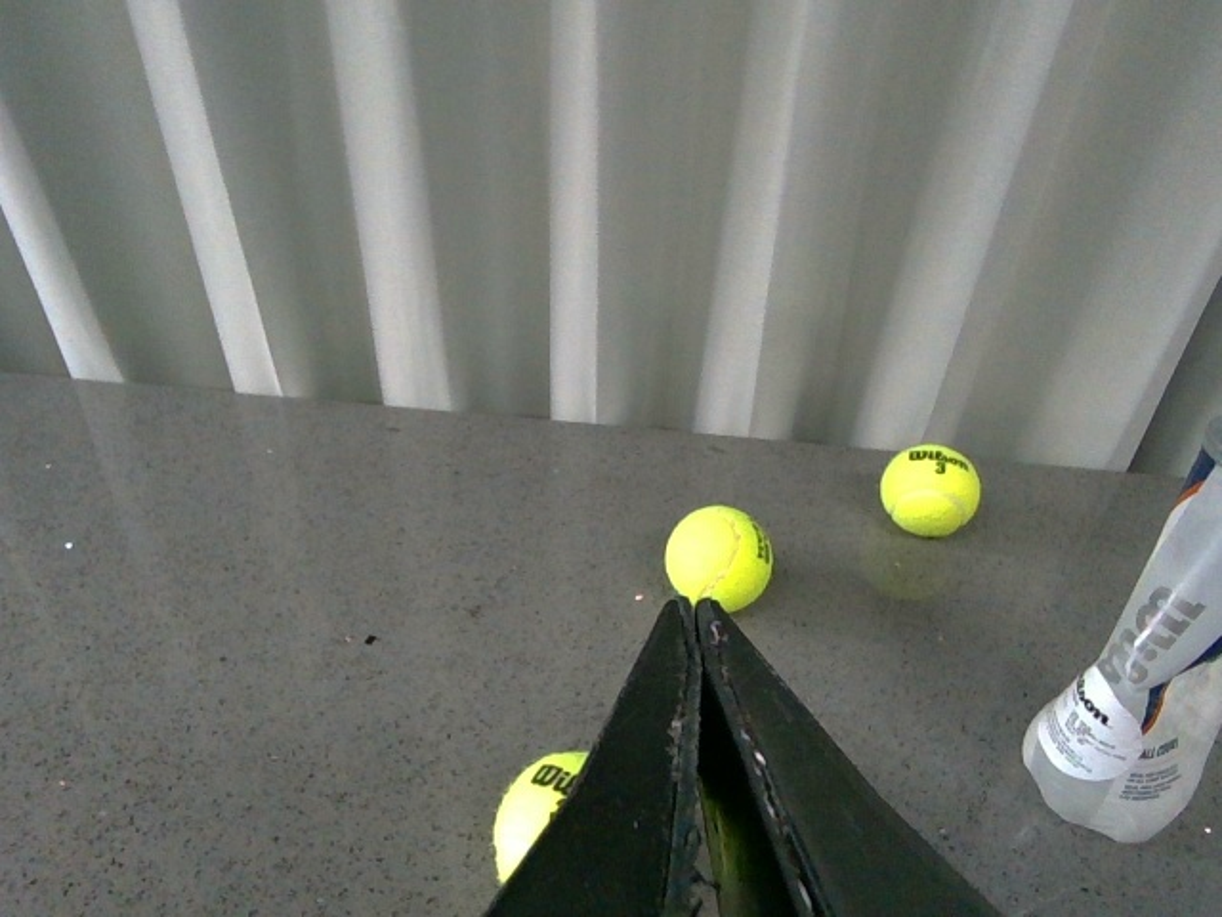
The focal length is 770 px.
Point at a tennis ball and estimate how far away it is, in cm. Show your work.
Position in the image: (718, 553)
Edges: (669, 542), (770, 570)
Size in pixels = √((770 − 669)² + (570 − 542)²) = 105 px
Actual size ≈ 6.4 cm
Distance = focal length × actual size ÷ size in pixels = 770 × 6.4 ÷ 105 = 46.9 cm
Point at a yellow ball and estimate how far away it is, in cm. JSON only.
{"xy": [541, 788], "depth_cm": 31.1}
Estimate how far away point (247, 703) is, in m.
0.411
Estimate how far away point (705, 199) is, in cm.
58.2
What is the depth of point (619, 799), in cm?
6.5
